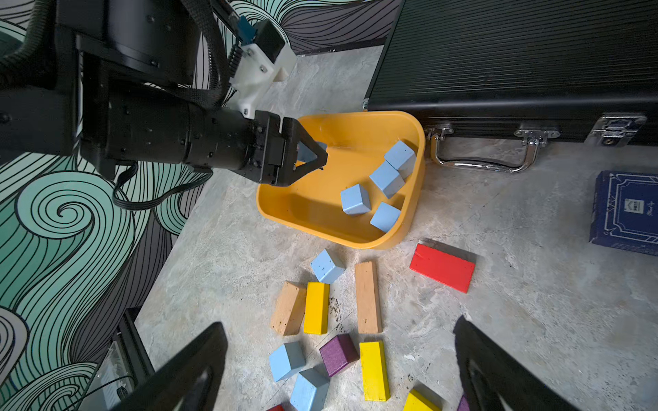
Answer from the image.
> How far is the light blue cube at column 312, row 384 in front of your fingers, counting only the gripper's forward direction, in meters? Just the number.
0.084
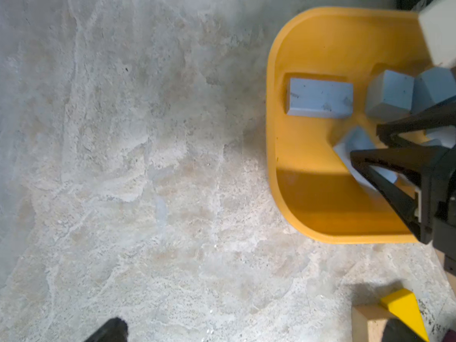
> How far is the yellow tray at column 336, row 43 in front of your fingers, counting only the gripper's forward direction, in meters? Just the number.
0.188
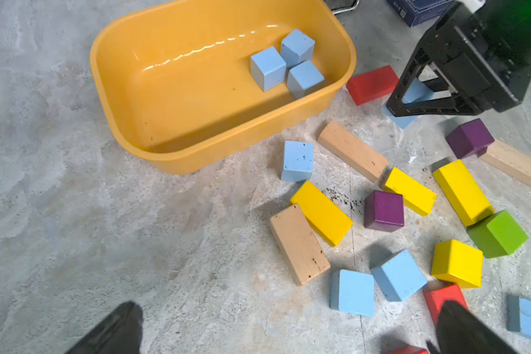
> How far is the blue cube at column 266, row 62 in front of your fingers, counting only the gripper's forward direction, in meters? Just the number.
0.273
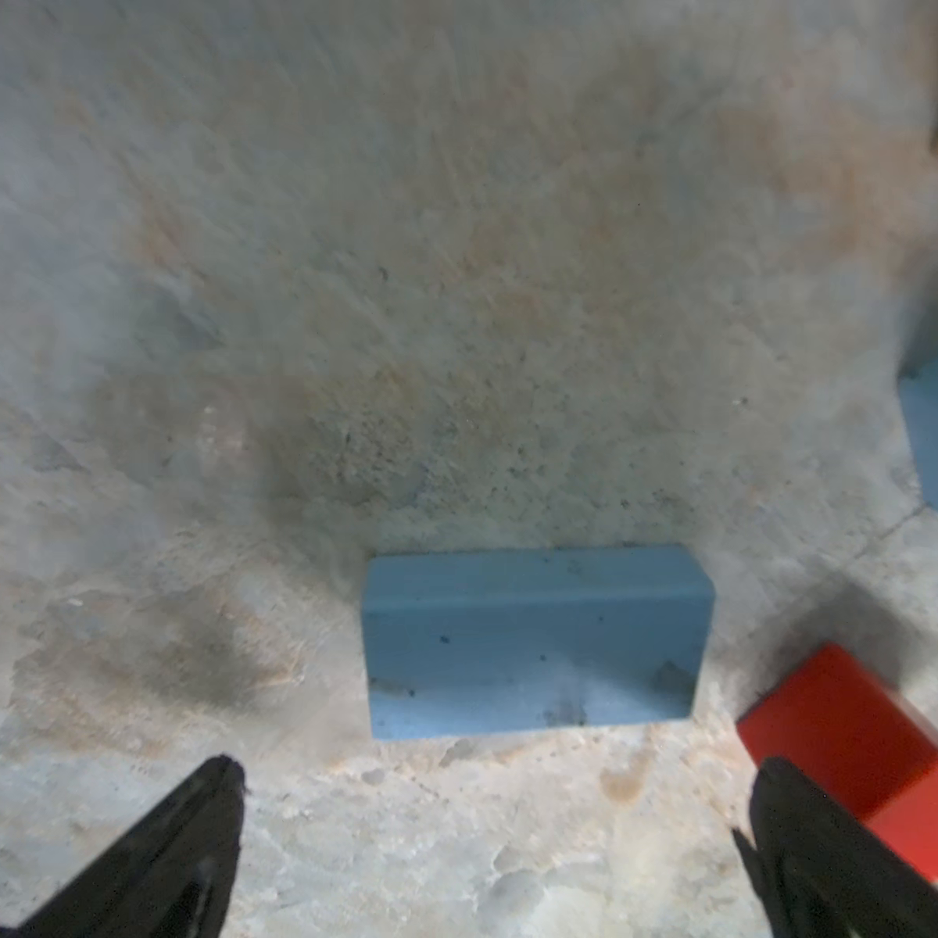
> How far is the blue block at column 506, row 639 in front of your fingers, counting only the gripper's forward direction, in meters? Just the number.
0.006
